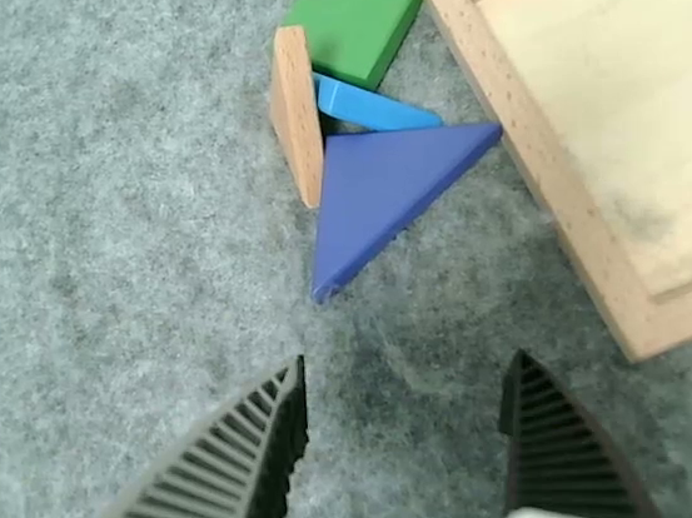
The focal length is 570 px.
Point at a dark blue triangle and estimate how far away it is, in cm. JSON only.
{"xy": [384, 175], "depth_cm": 14.0}
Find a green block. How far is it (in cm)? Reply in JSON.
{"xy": [357, 21], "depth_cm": 15.3}
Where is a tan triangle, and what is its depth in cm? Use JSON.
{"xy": [293, 105], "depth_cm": 14.3}
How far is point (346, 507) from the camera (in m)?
0.130
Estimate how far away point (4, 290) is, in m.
0.165
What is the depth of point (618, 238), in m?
0.128
